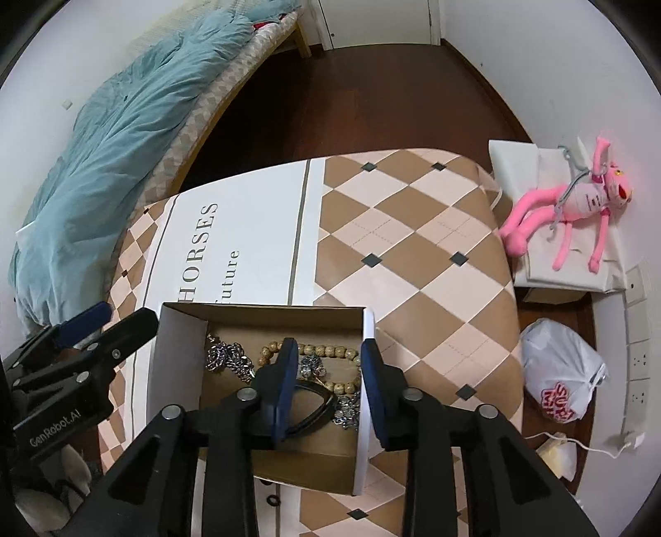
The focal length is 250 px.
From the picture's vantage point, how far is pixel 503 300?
192 millimetres

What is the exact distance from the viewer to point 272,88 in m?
1.27

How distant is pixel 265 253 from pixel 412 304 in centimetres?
15.8

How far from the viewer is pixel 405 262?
22.7cm

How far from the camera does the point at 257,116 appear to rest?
1151 mm

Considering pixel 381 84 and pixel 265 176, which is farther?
pixel 381 84

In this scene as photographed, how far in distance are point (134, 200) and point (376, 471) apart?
578mm

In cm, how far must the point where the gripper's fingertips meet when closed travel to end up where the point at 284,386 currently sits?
4.7

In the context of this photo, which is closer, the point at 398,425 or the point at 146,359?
the point at 398,425

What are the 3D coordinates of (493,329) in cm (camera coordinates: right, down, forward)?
(14.4, 4.2, 18.7)

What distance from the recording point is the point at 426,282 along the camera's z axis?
0.22 meters

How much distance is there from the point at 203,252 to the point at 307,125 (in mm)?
1001

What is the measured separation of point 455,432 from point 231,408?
0.07m

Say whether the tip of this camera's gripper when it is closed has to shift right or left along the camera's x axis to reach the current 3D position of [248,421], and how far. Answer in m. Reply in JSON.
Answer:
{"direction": "left", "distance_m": 0.027}

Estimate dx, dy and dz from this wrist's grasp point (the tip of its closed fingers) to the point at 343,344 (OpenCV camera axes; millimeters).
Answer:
(12, 17, 82)

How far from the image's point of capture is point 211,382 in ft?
0.75

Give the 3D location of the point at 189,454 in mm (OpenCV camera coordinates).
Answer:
(-43, 54, 57)

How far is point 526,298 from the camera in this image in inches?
19.11

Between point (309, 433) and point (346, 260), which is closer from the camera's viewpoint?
point (309, 433)

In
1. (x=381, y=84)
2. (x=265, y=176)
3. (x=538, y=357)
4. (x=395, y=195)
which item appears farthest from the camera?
(x=381, y=84)

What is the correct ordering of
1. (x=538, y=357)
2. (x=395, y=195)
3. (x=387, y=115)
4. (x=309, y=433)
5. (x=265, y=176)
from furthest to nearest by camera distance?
(x=387, y=115)
(x=538, y=357)
(x=265, y=176)
(x=395, y=195)
(x=309, y=433)

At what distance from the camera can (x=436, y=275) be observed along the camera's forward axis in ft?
0.71

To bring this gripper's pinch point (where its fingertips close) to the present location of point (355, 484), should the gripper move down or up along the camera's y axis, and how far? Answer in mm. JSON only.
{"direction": "down", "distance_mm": 81}

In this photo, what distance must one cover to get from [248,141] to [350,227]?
1113mm

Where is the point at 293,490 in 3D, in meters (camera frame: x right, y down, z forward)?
(-0.032, 0.192, 0.174)

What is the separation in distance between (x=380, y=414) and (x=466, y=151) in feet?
3.43

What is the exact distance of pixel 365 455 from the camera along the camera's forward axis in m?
0.12
